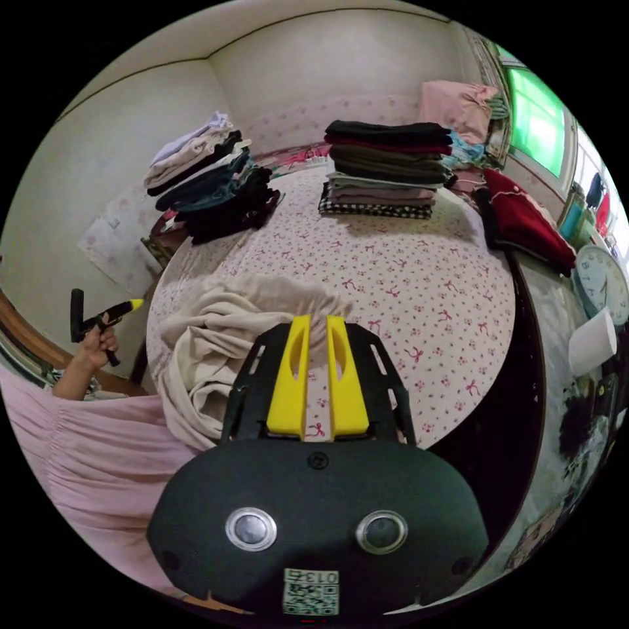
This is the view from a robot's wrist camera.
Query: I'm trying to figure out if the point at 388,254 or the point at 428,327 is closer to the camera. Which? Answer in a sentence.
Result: Depth-wise, of the point at 388,254 and the point at 428,327, the nearer is the point at 428,327.
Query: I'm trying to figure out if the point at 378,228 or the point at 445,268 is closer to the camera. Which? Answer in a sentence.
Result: Depth-wise, of the point at 378,228 and the point at 445,268, the nearer is the point at 445,268.
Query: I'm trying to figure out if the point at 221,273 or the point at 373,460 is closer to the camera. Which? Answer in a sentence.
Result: Depth-wise, of the point at 221,273 and the point at 373,460, the nearer is the point at 373,460.
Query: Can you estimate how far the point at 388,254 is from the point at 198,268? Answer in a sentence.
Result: Measured in 3D, the distance from the point at 198,268 to the point at 388,254 is 64.5 centimeters.
